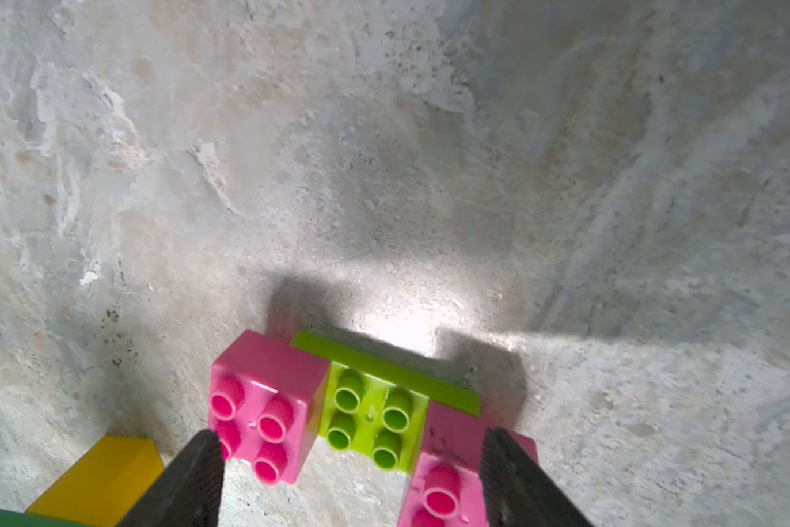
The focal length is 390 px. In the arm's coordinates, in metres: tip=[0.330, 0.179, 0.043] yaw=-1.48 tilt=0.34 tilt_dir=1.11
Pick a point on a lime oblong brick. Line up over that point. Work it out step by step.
Lime oblong brick: pixel (372, 416)
Where the gripper would land: (375, 372)
Error right in the image: about 0.000 m
Error up in the image: about -0.014 m
Image right, in the arm's axes = (cos(yaw), sin(yaw)) = (cos(-1.48), sin(-1.48)) = (0.091, -0.996)
Image up, in the arm's axes = (-sin(yaw), cos(yaw)) = (0.996, 0.091)
Move = error right * image right + error up * image up = 0.000 * (0.091, -0.996) + (-0.014) * (0.996, 0.091) = (-0.014, -0.001) m
Target = tip + move = (0.330, 0.179) + (-0.014, -0.001) = (0.316, 0.178) m
Distance to move = sqrt((-0.014)^2 + (-0.001)^2) = 0.014 m
Lined up before the move (within 0.02 m)? 0.014 < 0.02, so yes
